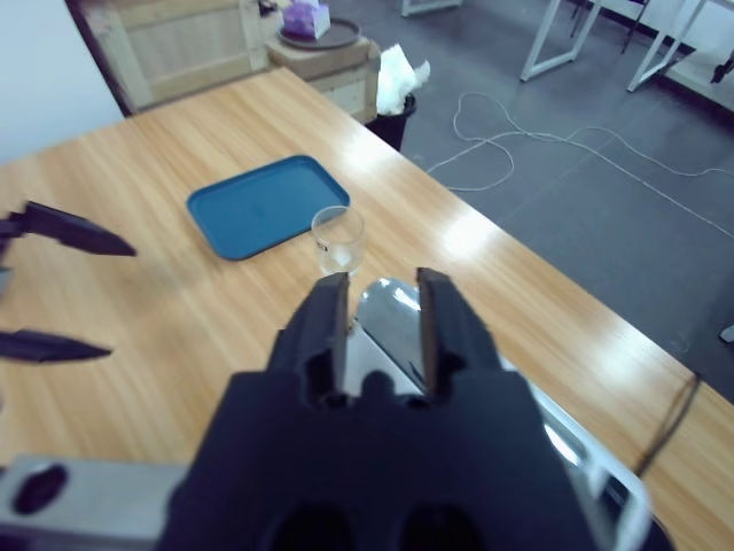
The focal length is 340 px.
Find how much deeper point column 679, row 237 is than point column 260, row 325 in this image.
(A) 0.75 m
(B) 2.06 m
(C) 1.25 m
(C) 1.25 m
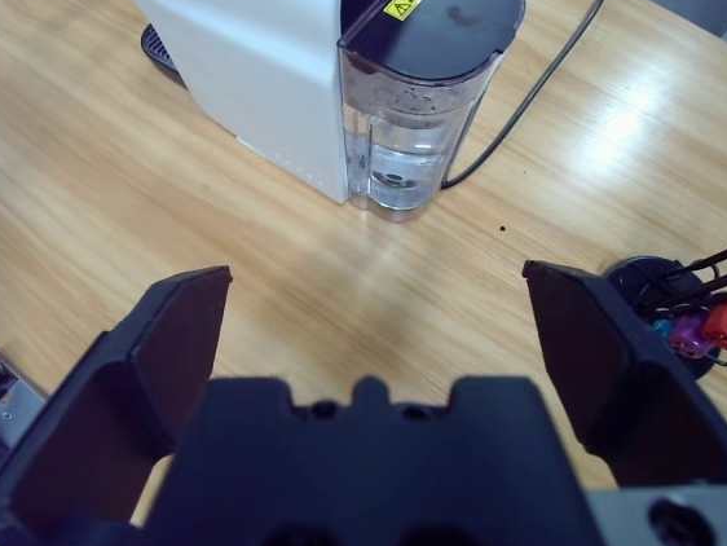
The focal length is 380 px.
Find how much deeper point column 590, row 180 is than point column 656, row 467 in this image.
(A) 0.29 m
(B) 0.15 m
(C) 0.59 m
(A) 0.29 m
